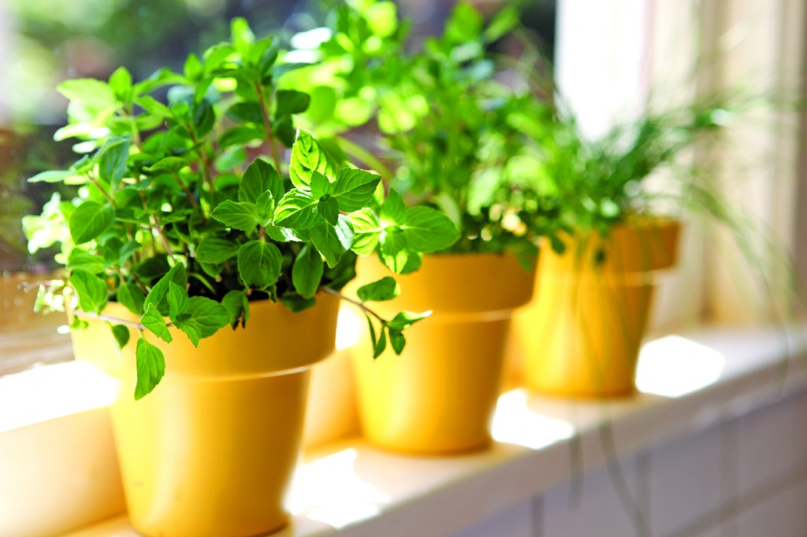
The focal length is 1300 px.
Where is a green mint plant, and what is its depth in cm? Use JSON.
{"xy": [214, 205], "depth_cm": 61.0}
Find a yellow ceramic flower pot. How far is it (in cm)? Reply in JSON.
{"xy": [440, 354], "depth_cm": 74.1}
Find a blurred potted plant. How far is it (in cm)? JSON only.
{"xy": [611, 238], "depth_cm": 85.1}
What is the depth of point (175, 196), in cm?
61.7
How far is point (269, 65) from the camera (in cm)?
61.7
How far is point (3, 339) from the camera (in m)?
0.674
